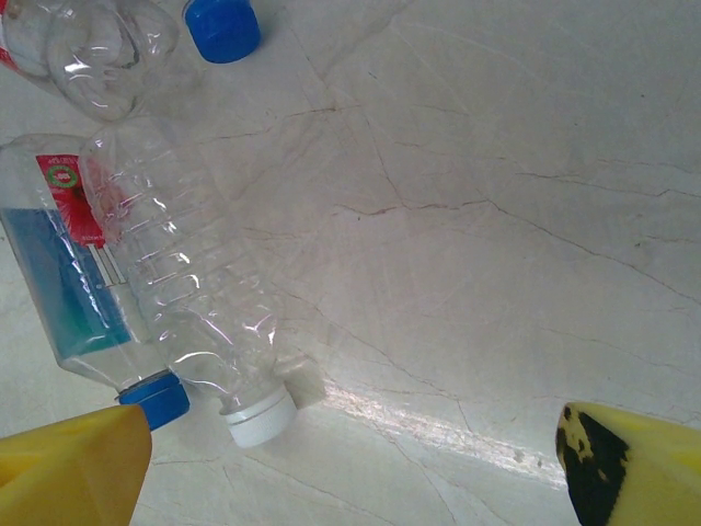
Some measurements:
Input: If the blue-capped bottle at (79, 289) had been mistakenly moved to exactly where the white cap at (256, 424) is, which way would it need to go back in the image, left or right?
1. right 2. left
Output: 2
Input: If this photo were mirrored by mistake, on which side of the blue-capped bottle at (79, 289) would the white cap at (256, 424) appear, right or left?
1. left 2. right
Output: 1
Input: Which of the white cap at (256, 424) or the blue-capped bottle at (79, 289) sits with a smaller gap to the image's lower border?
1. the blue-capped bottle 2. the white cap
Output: 2
